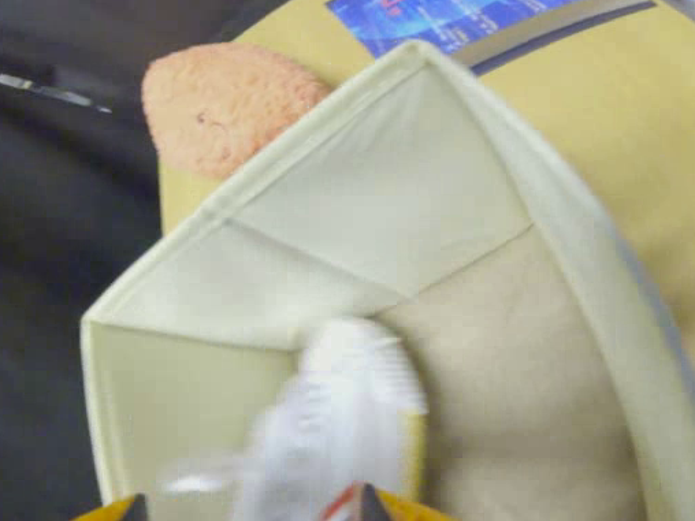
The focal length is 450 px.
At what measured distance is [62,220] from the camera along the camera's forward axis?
480 mm

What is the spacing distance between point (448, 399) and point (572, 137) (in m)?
0.20

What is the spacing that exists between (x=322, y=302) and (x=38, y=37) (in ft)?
1.99

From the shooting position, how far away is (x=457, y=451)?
226 millimetres

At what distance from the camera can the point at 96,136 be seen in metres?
0.59

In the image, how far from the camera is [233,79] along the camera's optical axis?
31.5cm

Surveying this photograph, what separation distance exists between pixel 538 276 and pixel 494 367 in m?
0.06

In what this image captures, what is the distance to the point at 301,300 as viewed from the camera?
23.1 cm

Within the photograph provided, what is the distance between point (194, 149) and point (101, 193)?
12.00 inches

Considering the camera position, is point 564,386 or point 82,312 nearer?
point 564,386

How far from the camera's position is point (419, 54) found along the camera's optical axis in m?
0.12

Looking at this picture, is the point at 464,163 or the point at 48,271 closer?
the point at 464,163

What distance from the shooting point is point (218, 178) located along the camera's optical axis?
1.126 feet

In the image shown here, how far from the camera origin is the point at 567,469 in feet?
0.64

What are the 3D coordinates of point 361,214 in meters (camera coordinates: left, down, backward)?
(-0.006, -0.022, -0.185)

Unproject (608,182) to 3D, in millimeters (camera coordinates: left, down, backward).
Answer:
(-161, -61, -238)

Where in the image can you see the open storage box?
(572,234)
